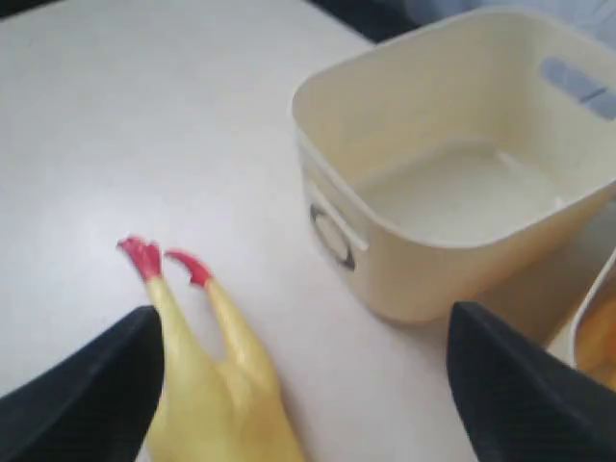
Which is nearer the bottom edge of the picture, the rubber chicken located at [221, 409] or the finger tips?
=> The rubber chicken located at [221, 409] is nearer the bottom of the picture than the finger tips.
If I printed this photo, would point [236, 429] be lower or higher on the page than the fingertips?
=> In the photo, point [236, 429] appears lower than the fingertips.
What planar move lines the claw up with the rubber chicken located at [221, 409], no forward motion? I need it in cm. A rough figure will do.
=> Adjust 5 centimeters left and 12 centimeters down.
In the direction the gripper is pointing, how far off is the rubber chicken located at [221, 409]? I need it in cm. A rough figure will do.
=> 11 centimeters forward.
